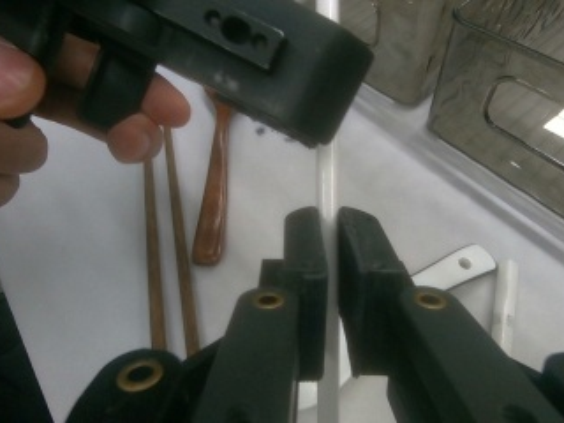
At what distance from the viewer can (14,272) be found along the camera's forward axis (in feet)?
0.72

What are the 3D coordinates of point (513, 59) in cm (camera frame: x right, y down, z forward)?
(10.3, -6.8, 16.5)

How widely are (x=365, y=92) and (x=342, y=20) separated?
49 millimetres

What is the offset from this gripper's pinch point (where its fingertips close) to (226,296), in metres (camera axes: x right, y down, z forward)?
(-0.041, 0.037, 0.085)

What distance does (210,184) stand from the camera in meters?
0.23

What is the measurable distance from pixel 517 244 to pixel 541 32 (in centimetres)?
18.4

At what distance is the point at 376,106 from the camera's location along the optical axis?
10.12 inches

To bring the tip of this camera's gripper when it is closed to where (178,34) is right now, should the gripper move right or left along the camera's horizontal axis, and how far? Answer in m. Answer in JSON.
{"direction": "left", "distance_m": 0.034}

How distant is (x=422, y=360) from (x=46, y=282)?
8.55 inches

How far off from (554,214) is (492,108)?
6.8cm

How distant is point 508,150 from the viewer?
0.20 m

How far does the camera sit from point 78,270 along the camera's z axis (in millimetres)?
214

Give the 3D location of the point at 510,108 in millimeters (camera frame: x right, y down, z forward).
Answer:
(112, -51, 183)

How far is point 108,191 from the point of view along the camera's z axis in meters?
0.24

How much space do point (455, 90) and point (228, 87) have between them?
16.5 centimetres

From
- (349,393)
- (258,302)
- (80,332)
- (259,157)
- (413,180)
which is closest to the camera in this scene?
(258,302)

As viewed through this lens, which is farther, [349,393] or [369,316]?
[349,393]

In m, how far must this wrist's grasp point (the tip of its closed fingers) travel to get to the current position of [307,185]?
0.12

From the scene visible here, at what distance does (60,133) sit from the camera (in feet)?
0.90

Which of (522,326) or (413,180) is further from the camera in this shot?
(413,180)

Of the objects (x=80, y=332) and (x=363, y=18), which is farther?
(x=363, y=18)

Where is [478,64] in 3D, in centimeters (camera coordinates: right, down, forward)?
(9.5, -7.1, 18.2)

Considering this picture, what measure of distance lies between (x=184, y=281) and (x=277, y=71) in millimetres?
147

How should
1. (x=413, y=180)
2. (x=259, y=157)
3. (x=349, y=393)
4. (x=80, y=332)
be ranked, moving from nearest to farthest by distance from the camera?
(x=349, y=393) < (x=80, y=332) < (x=413, y=180) < (x=259, y=157)

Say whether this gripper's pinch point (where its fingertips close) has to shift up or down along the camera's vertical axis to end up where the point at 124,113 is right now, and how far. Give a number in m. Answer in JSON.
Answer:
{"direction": "up", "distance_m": 0.040}

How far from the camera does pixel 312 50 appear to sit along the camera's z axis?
0.259 ft

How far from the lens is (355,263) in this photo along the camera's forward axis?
75mm
